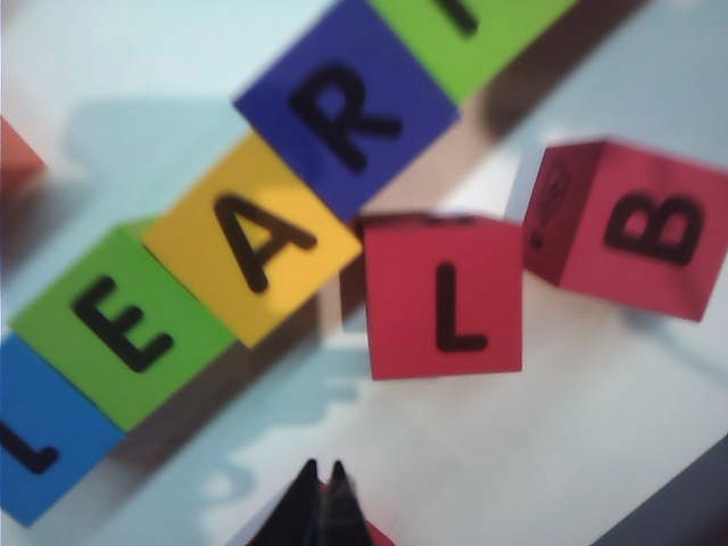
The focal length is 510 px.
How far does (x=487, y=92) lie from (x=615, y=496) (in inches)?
7.52

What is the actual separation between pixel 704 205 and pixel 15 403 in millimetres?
229

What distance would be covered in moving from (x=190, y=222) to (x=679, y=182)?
0.153m

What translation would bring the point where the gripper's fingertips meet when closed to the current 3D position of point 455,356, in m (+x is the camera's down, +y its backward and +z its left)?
(-0.011, -0.075, -0.036)

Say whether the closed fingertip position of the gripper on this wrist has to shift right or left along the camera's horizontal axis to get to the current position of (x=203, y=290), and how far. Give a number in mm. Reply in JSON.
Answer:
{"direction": "left", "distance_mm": 44}

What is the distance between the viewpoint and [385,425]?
229 millimetres

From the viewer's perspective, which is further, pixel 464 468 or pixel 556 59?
pixel 464 468

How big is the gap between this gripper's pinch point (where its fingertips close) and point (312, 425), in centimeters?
13.7

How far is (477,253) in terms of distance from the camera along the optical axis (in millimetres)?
164

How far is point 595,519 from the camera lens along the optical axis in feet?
0.797

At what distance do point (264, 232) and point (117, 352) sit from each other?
60 mm

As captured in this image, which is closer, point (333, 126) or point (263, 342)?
point (333, 126)

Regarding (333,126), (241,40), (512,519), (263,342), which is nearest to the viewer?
(333,126)

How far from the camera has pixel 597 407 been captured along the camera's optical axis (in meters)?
0.232

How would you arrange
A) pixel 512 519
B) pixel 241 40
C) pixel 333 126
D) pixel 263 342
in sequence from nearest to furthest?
pixel 333 126 < pixel 241 40 < pixel 263 342 < pixel 512 519

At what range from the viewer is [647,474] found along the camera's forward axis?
24.0 centimetres

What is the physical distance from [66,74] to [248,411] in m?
0.151

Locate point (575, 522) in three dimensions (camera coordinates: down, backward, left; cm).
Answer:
(11.6, -24.3, -9.4)

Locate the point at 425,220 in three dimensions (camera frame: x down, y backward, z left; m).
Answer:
(-0.021, -0.196, -0.020)

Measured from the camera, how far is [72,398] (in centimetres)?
16.6

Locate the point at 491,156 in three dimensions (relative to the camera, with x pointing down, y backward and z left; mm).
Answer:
(-48, -209, -48)

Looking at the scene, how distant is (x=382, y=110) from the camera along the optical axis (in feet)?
0.501

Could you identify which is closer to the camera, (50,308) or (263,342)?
(50,308)

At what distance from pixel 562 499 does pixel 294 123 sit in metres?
0.205

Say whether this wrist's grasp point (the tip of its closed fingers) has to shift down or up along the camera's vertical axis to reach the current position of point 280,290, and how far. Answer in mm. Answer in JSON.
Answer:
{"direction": "up", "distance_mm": 33}

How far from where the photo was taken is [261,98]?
0.498 ft

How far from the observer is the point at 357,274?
21.4 cm
